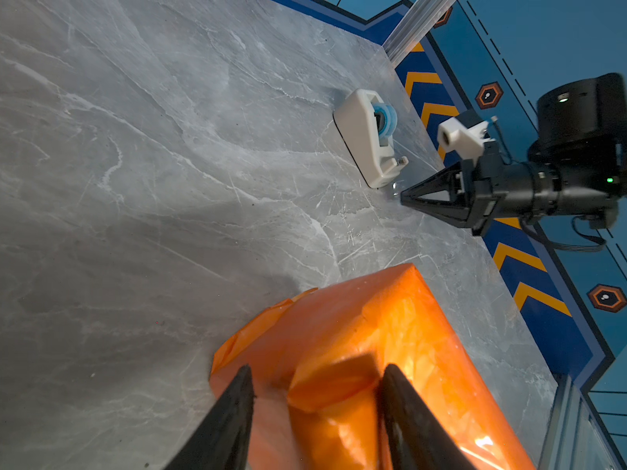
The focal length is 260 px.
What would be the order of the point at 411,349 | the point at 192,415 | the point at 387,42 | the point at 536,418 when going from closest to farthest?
the point at 411,349, the point at 192,415, the point at 536,418, the point at 387,42

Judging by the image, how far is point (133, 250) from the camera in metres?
0.182

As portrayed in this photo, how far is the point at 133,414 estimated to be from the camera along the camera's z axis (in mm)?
154

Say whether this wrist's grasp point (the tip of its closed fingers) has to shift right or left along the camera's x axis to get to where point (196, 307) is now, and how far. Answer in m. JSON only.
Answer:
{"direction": "left", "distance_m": 0.084}

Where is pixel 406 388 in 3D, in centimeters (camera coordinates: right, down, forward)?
(2.8, 4.3, 7.9)

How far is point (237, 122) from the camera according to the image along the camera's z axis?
0.891ft

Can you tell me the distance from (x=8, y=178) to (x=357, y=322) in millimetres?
216

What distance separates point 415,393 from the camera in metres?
0.077

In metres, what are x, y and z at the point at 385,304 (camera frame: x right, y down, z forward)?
(0.030, 0.027, 0.112)

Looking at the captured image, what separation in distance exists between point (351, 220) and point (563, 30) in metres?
0.489

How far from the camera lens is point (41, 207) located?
16.3cm

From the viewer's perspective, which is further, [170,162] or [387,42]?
[387,42]

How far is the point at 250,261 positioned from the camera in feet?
0.739

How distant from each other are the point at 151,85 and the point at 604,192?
0.440 meters

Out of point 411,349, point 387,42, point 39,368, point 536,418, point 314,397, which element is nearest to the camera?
point 314,397

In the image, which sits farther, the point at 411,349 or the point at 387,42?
the point at 387,42

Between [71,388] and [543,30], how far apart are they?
2.377ft

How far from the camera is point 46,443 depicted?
134 mm

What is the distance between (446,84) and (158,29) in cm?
54.3

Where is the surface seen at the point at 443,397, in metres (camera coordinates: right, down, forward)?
(0.051, 0.060, 0.104)

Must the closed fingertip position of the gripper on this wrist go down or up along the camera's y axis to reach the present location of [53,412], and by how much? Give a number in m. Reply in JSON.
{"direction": "down", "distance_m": 0.035}

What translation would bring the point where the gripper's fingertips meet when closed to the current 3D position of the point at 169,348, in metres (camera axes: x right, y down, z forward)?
(-0.094, 0.019, 0.079)

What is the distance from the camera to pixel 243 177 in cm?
25.1

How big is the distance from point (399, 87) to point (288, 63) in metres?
0.293

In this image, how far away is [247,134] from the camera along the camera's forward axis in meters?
0.273

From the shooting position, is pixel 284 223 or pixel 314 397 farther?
pixel 284 223

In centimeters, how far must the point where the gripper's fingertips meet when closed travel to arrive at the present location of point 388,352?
2.8
